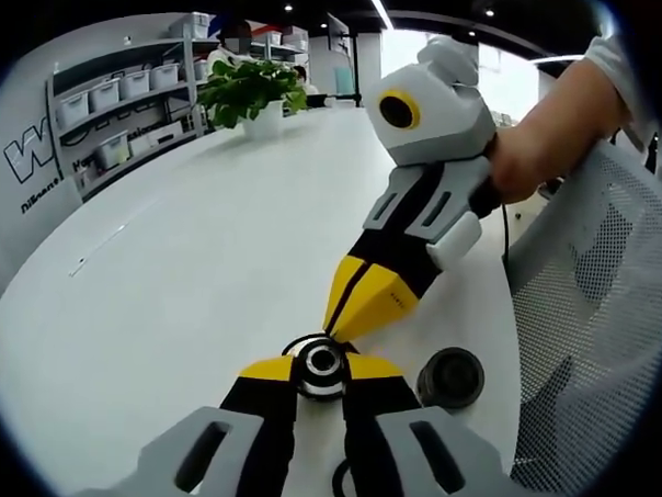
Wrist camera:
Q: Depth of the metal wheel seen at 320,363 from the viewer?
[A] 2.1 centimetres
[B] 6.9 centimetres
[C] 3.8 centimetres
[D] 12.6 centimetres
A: [D] 12.6 centimetres
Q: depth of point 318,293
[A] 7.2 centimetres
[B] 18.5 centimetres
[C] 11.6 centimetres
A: [B] 18.5 centimetres
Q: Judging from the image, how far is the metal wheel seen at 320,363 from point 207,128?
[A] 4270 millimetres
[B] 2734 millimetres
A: [B] 2734 millimetres
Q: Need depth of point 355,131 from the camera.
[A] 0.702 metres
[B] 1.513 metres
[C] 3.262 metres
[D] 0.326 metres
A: [A] 0.702 metres
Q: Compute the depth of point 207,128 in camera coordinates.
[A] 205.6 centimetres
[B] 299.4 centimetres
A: [A] 205.6 centimetres
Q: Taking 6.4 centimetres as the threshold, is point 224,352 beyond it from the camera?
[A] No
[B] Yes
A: [B] Yes
